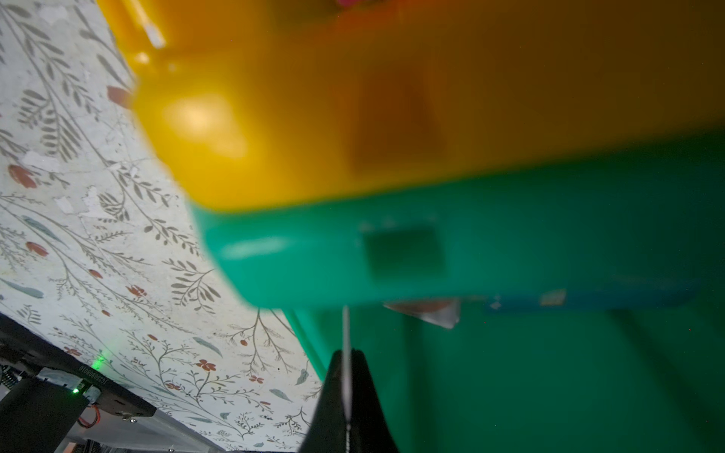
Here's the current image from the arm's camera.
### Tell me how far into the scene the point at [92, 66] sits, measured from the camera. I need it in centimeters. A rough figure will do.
9cm

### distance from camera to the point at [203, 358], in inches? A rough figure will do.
9in

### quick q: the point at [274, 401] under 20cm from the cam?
no

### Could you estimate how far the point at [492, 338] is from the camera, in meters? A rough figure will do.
0.11m

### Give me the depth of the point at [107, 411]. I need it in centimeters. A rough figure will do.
29cm

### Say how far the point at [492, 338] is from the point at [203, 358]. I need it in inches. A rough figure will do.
9in

